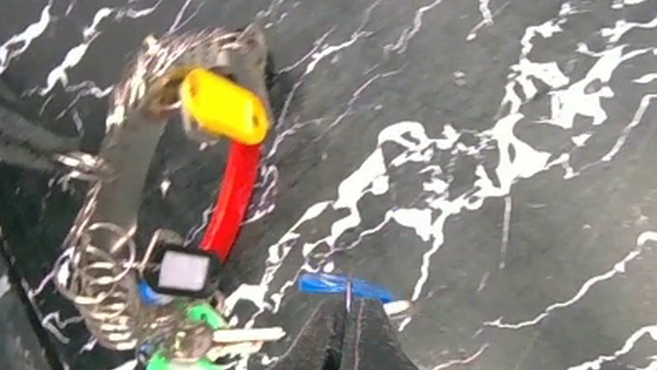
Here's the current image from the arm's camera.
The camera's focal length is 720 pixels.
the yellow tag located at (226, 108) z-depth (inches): 11
